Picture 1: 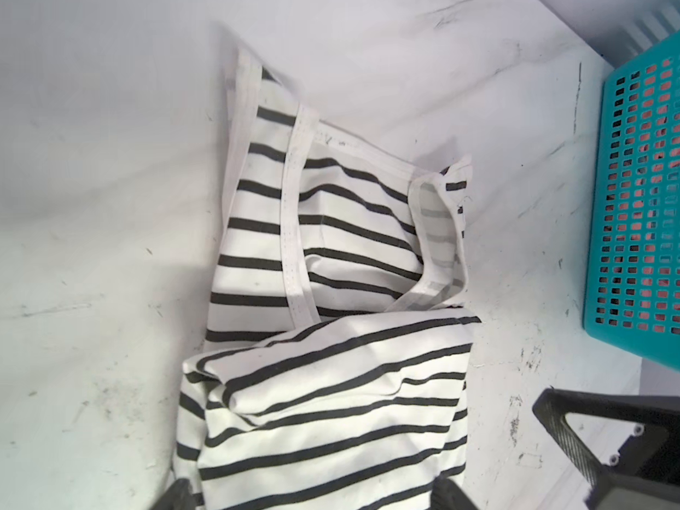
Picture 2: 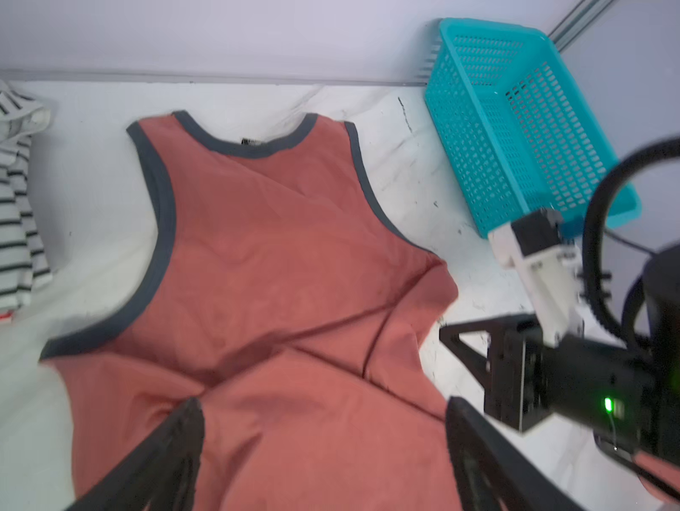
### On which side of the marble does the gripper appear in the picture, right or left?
Right.

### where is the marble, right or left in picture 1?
Left.

